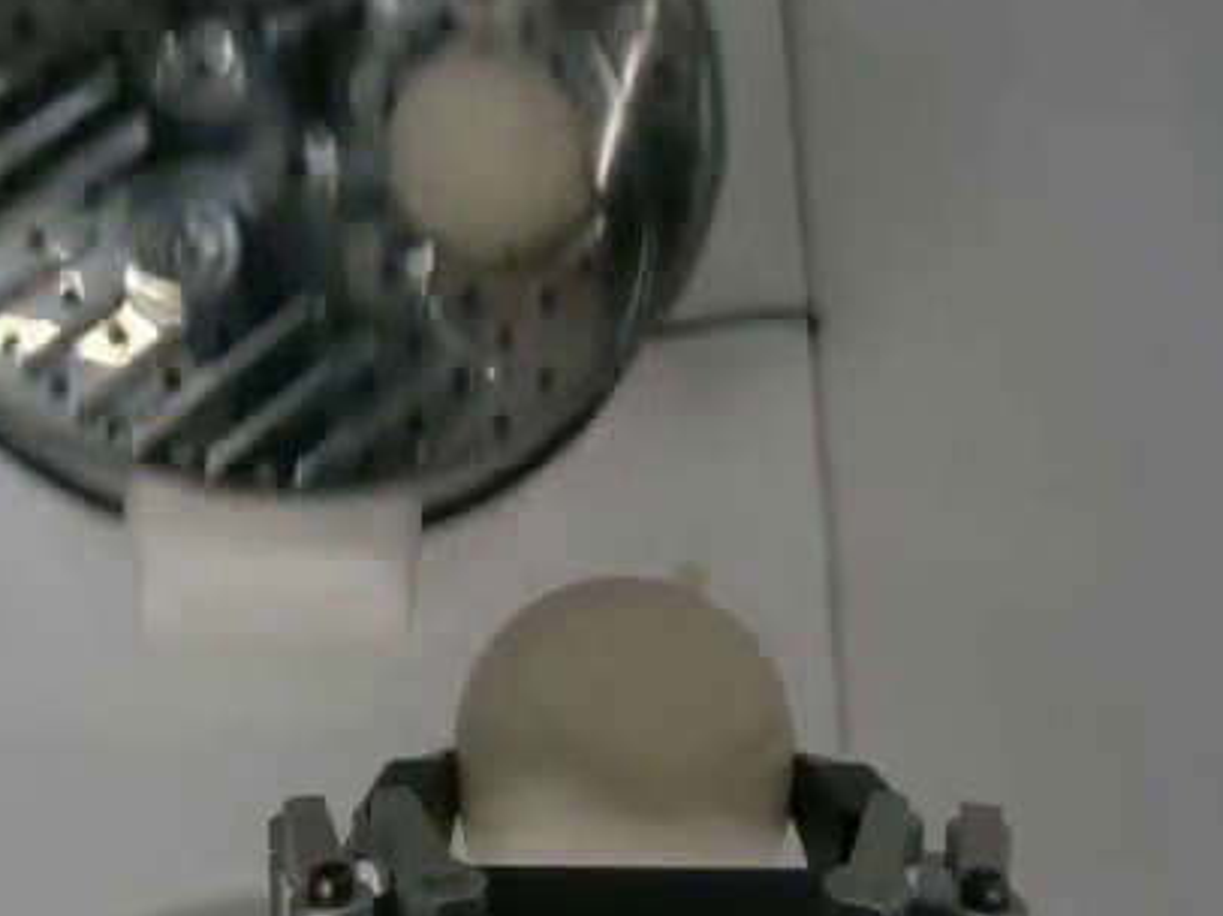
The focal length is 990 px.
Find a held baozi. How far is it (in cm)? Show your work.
Pixel: (622, 727)
Opposite edges: (459, 716), (793, 724)
Apparent size = √((793 - 459)² + (724 - 716)²) = 334 px
Real size ≈ 7.7 cm
Depth = focal length × real size / apparent size = 990 × 7.7 / 334 = 22.8 cm
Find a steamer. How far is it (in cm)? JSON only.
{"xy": [55, 257], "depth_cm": 35.0}
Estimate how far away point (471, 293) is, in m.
0.385
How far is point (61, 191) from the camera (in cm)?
35.6
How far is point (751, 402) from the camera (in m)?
0.567
